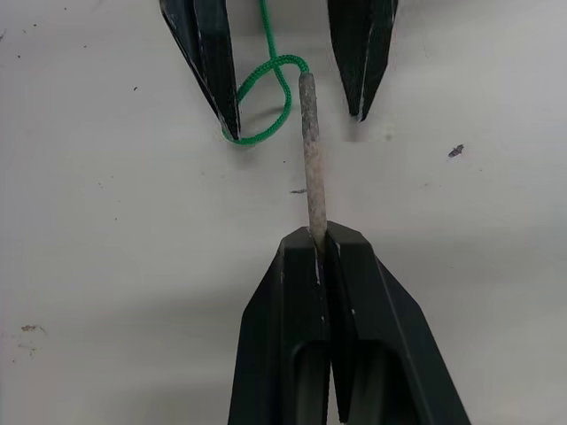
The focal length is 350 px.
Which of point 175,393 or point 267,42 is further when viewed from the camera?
point 267,42

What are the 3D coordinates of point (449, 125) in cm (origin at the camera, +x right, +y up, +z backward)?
(6.1, 3.1, -12.7)

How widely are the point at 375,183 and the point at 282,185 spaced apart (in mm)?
32

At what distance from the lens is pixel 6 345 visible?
10.6 centimetres

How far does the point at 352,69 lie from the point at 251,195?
0.052 meters

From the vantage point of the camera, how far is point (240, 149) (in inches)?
4.78

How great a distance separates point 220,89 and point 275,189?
36mm

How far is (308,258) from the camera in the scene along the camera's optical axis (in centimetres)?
7.3

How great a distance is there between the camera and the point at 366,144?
12.3 centimetres

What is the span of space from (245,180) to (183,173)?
22mm

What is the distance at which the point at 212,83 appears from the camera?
10.0 centimetres

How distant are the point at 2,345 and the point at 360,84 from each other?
5.36 inches

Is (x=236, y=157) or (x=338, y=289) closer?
(x=338, y=289)

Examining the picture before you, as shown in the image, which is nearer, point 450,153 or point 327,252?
point 327,252

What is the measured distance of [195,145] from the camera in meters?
0.122

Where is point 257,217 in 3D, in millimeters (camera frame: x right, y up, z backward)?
(-9, -2, -115)

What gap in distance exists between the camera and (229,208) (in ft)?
0.380

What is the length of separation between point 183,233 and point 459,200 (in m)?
0.094

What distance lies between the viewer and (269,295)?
71mm

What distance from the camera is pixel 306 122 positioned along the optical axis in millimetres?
106

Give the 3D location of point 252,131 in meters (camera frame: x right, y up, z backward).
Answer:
(-0.011, 0.028, -0.123)
